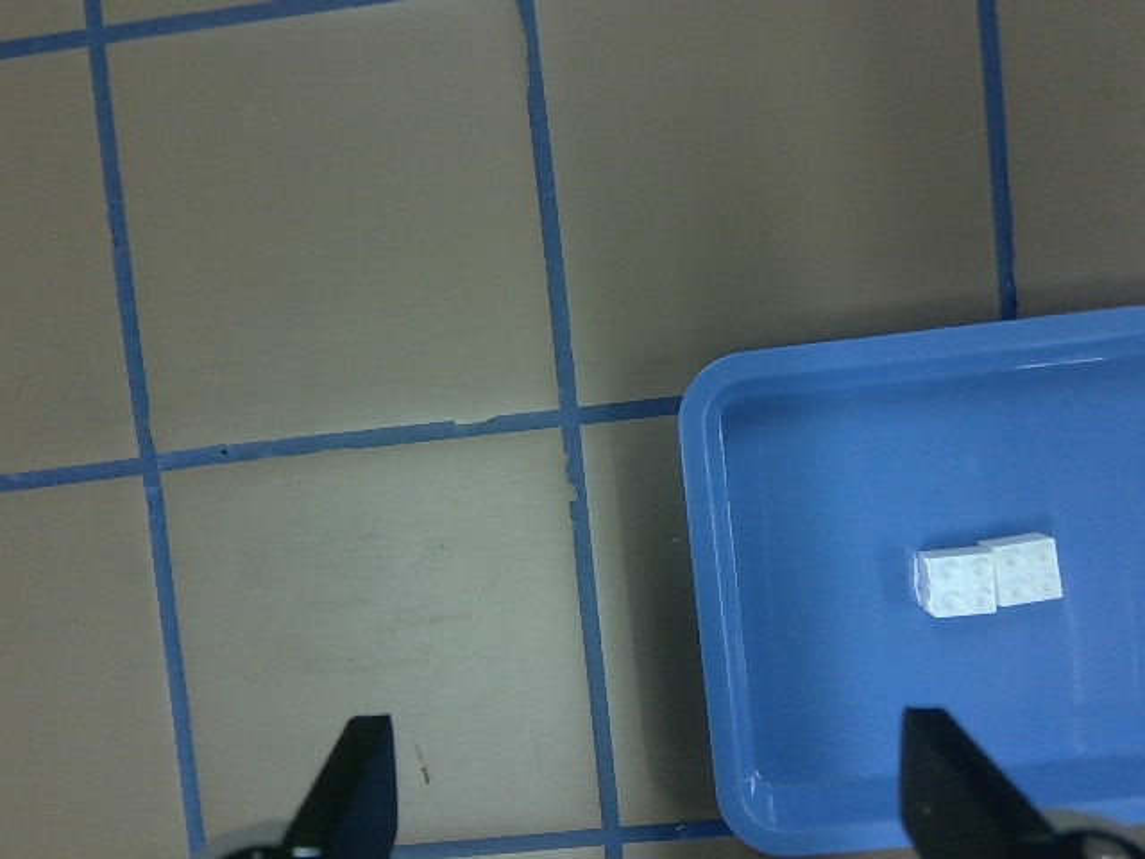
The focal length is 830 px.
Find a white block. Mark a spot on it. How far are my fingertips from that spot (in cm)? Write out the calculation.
Where the fingertips would meet: at (641, 730), depth ≈ 16.0 cm
White block: at (1027, 577), depth ≈ 43.3 cm
Forward = object depth - fingertip depth = 43.3 - 16.0 = 27.3 cm
Right of the fingertips ≈ 22.3 cm
Down from the fingertips ≈ 1.8 cm
Total distance = sqrt(forward^2 + right^2 + down^2) = sqrt(27.3^2 + 22.3^2 + 1.8^2) = 35.3 cm
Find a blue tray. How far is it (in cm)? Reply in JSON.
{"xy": [841, 457], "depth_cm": 45.3}
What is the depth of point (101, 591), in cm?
47.4
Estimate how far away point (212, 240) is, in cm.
46.0
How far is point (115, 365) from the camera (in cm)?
46.7
